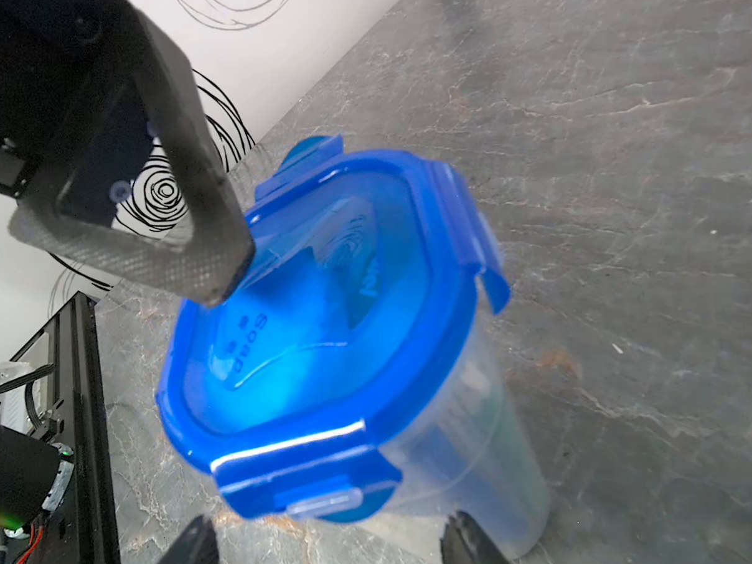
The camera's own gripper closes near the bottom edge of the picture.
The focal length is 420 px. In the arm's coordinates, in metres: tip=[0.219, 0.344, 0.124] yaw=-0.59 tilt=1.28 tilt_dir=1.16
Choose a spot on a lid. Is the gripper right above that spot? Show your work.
Lid: at (329, 324)
Spot straight below the gripper: (333, 534)
Error right in the image ≈ 0.017 m
Error up in the image ≈ 0.026 m
Image right, in the arm's axes = (cos(yaw), sin(yaw)) = (cos(-0.59), sin(-0.59)) = (0.831, -0.556)
Image up, in the arm's axes = (-sin(yaw), cos(yaw)) = (0.556, 0.831)
Move = error right · image right + error up · image up = 0.017 · (0.831, -0.556) + 0.026 · (0.556, 0.831) = (0.029, 0.012) m
Target = tip + move = (0.219, 0.344) + (0.029, 0.012) = (0.248, 0.356) m
Distance to move = √(0.029² + 0.012²) = 0.031 m
Lined up (within 0.02 m)? 0.031 ≥ 0.02, so no
